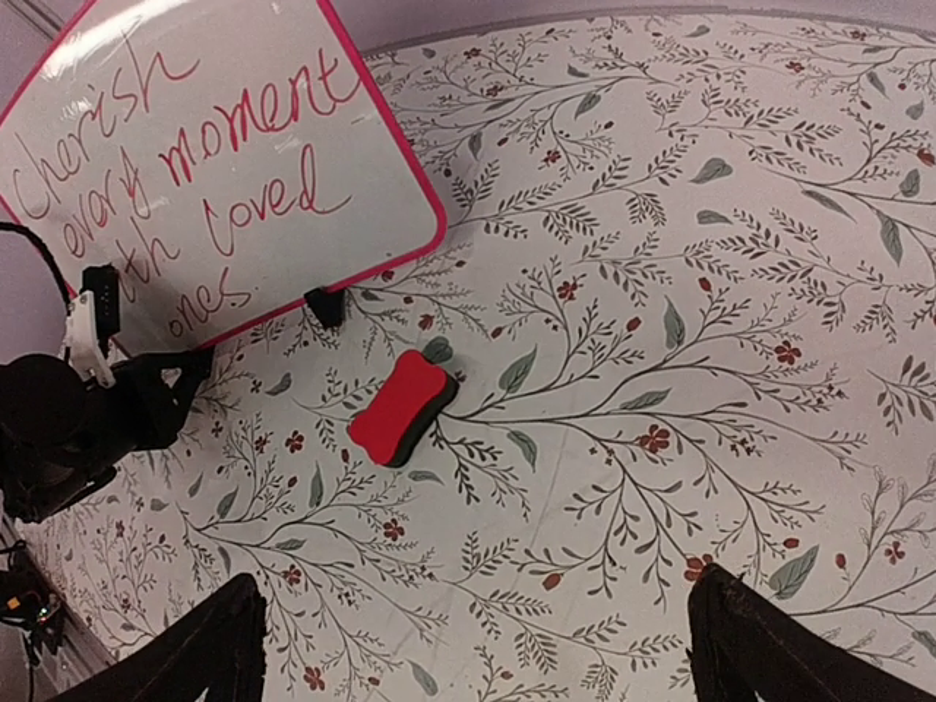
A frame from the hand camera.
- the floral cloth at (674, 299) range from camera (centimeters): 27.5
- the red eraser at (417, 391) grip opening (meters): 0.037
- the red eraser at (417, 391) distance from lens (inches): 11.6
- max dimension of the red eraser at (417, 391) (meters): 0.068
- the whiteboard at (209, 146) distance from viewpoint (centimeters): 27.5
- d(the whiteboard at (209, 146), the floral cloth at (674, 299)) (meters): 0.306
